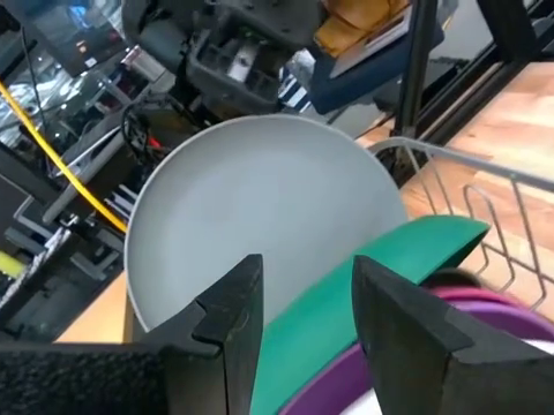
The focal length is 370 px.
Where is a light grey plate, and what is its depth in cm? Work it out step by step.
Pixel: (268, 188)
Endpoints: (132, 302), (351, 140)
Size in the image = √((351 - 132)² + (302 - 140)²) = 272 px
True size ≈ 24.8 cm
Depth = focal length · true size / size in the image = 370 · 24.8 / 272 = 33.7 cm
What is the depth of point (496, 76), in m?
0.497
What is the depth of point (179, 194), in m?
0.339
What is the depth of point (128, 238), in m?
0.330
